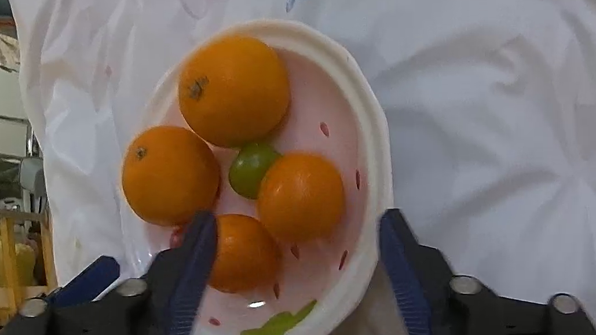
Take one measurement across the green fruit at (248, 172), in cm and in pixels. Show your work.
Physical size ≈ 3.1 cm
Edges: (237, 193), (265, 143)
Size in pixels = √((265 - 237)² + (193 - 143)²) = 57 px
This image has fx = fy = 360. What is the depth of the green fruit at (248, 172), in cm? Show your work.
Depth = focal length · physical size / size in pixels = 360 · 3.1 / 57 = 19.6 cm
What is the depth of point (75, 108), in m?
0.334
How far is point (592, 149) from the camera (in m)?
0.107
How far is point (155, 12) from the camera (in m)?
0.275
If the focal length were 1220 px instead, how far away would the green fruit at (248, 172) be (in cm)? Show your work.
Depth = focal length · physical size / size in pixels = 1220 · 3.1 / 57 = 66.4 cm
